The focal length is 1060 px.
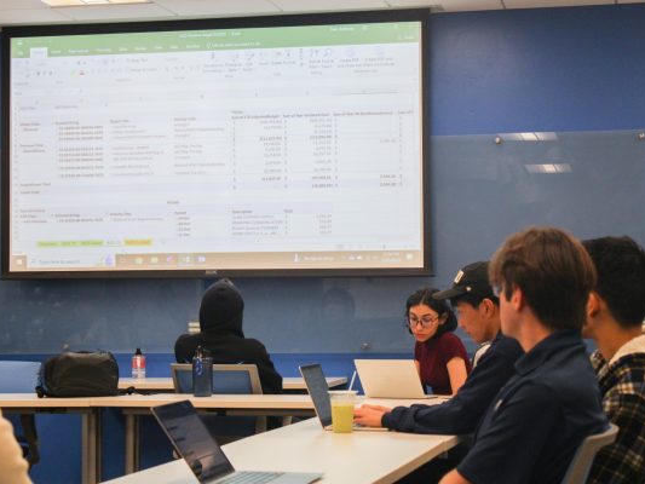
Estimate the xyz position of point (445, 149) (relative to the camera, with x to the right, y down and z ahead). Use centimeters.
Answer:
(78, -58, 666)

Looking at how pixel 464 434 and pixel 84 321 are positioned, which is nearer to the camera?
pixel 464 434

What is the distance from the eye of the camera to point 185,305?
6.96m

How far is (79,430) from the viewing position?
7.07 m

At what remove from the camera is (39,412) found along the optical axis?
459 centimetres

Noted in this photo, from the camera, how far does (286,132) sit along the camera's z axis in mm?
6761

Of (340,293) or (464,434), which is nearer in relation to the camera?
(464,434)

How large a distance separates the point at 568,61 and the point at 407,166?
47.5 inches

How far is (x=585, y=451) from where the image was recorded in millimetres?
1996

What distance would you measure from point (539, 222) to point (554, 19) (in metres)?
1.28

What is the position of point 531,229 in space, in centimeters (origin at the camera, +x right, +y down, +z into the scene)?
(46, -3, 232)

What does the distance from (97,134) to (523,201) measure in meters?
2.79

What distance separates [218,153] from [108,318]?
1.34m

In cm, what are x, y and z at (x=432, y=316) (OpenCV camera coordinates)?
(52, 35, 497)

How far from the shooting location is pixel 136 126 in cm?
693

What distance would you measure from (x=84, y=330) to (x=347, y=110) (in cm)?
229

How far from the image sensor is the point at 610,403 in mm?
2375

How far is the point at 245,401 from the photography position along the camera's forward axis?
14.7 ft

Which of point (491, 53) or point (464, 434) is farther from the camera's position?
point (491, 53)

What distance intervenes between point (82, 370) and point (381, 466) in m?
2.56

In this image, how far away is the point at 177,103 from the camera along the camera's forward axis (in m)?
6.90
